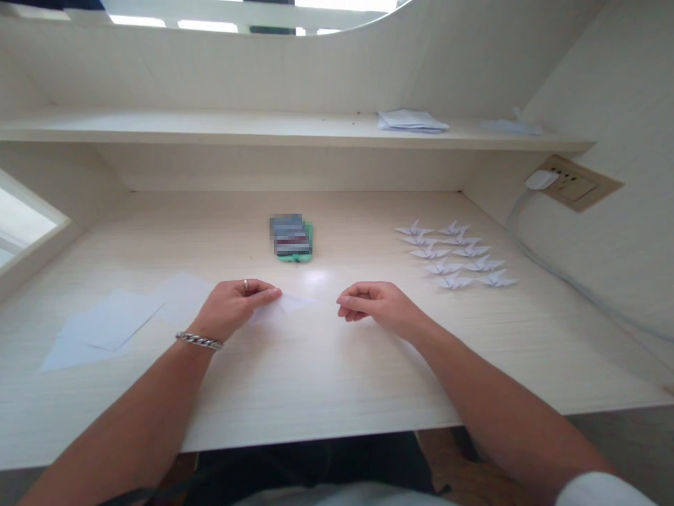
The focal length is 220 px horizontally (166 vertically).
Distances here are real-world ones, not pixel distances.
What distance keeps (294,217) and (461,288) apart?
382mm

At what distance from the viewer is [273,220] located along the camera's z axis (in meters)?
0.487

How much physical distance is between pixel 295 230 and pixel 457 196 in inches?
21.38

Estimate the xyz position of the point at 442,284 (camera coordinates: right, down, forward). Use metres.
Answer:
(0.191, 0.076, 0.420)

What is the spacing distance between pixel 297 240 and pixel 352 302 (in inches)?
8.51

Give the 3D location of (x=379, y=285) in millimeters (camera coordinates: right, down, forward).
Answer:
(54, 57, 296)

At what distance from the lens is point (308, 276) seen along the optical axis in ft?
1.336

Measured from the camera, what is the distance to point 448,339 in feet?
0.851

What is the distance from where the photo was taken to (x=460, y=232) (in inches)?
21.21

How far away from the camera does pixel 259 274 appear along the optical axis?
0.402 meters

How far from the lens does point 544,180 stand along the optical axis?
48.2 cm

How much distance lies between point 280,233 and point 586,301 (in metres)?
0.584

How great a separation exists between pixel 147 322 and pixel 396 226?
0.539 metres

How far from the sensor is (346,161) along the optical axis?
0.613 meters

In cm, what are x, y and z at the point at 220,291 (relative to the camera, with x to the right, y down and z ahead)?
(-14.3, 6.3, 26.0)

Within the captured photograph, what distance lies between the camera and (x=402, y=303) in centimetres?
27.3

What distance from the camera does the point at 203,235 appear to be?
0.480 metres
